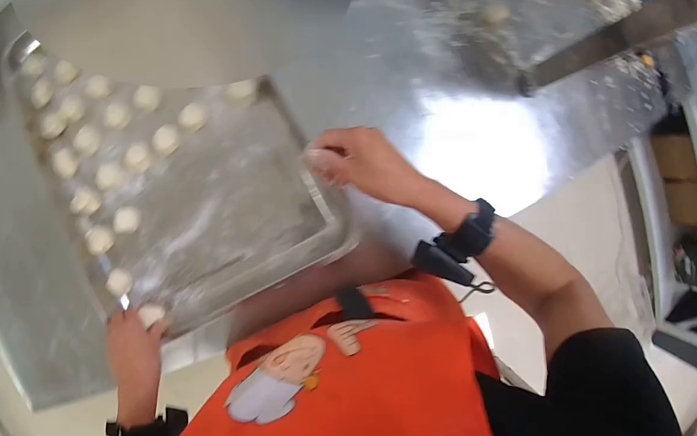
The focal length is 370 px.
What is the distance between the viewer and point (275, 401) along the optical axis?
10.61 inches

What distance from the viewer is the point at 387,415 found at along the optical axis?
20.7 centimetres

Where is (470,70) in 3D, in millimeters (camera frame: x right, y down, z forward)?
(200, -230, 527)

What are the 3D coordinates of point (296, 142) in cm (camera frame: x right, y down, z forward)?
(-6.9, -10.4, 49.3)

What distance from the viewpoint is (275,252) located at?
49.5cm

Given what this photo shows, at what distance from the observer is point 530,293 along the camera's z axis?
34.8cm

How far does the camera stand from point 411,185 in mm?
359

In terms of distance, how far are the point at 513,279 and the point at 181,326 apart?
44.1 cm

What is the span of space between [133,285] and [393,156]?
39.7cm

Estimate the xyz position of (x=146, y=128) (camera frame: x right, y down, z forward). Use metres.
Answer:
(-0.277, -0.129, 0.447)

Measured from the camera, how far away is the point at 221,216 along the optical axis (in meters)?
0.48

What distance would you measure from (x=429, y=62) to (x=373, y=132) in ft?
0.78

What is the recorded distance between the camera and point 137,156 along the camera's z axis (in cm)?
44.5

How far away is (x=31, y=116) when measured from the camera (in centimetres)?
40.8

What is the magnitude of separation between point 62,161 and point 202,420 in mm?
438

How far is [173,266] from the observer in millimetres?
471
